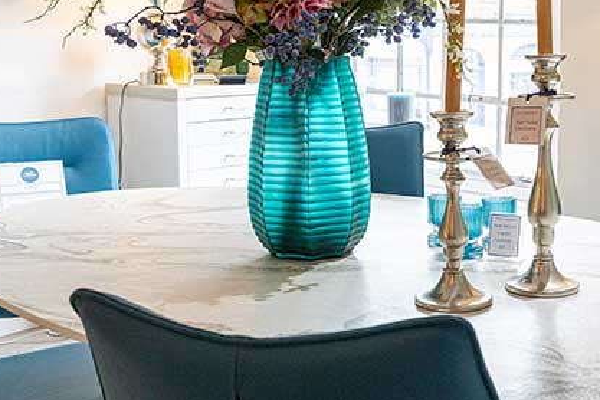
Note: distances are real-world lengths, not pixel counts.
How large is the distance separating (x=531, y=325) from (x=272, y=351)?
587 millimetres

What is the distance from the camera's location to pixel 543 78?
1439 mm

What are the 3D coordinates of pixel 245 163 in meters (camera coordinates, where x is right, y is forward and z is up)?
(-0.22, 4.23, 0.15)

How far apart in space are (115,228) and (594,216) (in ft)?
6.00

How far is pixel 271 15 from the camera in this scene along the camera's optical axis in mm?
1589

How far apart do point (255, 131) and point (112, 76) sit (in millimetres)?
2676

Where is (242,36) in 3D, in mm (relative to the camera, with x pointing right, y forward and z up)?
(-90, 1644, 260)

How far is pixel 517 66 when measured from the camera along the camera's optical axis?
12.1 ft

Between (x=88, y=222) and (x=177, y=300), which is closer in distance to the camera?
(x=177, y=300)

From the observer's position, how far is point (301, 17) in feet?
5.15

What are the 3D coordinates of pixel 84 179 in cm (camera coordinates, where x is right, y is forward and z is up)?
(-68, 334, 7)

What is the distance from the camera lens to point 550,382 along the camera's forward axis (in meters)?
1.17

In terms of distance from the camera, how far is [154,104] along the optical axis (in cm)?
406

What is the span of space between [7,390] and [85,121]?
5.03 feet

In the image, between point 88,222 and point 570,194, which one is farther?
point 570,194

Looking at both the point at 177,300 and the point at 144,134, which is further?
the point at 144,134

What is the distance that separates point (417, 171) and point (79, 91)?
1.99 m

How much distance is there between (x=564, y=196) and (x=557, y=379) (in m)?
2.32

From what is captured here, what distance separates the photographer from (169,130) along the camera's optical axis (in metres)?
4.02

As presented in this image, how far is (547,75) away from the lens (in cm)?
144

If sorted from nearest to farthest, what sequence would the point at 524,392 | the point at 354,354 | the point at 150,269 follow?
the point at 354,354, the point at 524,392, the point at 150,269

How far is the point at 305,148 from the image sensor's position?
170 centimetres

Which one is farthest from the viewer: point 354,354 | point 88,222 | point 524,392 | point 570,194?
point 570,194
